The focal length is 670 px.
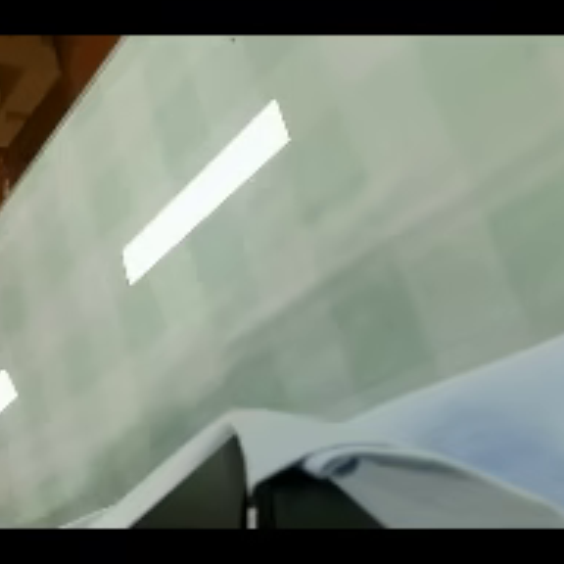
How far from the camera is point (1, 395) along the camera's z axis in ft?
1.715

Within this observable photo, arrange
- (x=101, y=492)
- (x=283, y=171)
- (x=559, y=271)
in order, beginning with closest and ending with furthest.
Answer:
(x=559, y=271) < (x=283, y=171) < (x=101, y=492)

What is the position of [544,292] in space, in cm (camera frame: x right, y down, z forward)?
(8.6, 0.4, 22.6)

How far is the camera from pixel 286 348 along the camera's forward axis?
305 mm

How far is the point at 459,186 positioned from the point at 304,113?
87mm

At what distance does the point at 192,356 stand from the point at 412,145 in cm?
16.1

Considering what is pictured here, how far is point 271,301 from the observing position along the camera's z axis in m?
0.314

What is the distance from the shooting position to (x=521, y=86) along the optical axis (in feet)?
0.778

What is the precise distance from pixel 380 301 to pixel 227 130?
0.127 metres

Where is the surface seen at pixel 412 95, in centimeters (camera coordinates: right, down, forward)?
(5.0, -7.1, 26.6)

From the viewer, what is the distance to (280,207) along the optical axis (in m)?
0.313

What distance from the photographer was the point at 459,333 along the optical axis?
0.808 ft

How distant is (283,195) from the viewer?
312 millimetres

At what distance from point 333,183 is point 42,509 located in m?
0.332

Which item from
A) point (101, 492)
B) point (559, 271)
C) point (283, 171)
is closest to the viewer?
point (559, 271)

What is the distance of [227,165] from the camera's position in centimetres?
33.9

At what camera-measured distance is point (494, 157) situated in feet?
0.792

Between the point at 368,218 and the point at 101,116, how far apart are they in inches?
8.81

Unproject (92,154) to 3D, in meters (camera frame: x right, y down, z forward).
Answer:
(-0.121, -0.082, 0.432)

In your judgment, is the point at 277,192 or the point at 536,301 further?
the point at 277,192

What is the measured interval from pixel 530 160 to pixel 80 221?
0.298 meters

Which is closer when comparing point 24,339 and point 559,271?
point 559,271

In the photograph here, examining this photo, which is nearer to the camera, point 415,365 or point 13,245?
point 415,365
